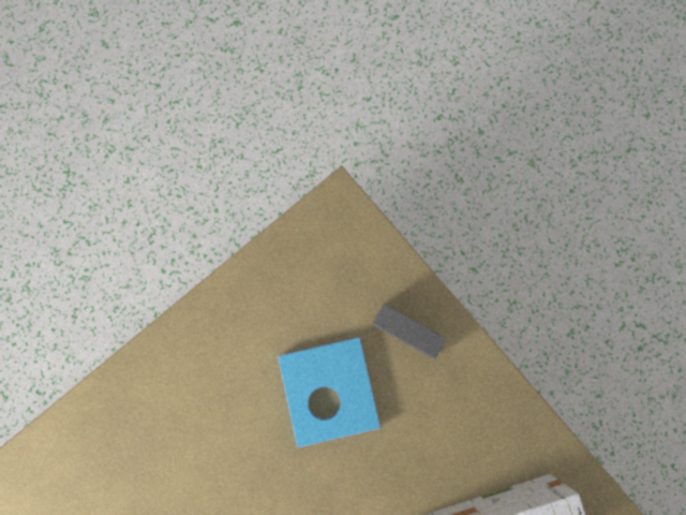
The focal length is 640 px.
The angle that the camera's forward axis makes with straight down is 7 deg.
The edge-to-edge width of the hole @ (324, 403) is 3.6 centimeters.
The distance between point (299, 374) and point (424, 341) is 14.0 centimeters.
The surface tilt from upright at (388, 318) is 90 deg.
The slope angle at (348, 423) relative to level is 0 deg.
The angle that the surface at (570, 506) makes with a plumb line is 90 deg.
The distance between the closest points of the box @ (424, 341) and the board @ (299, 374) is 2.0 centimeters.
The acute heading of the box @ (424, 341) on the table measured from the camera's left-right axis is 29 deg.
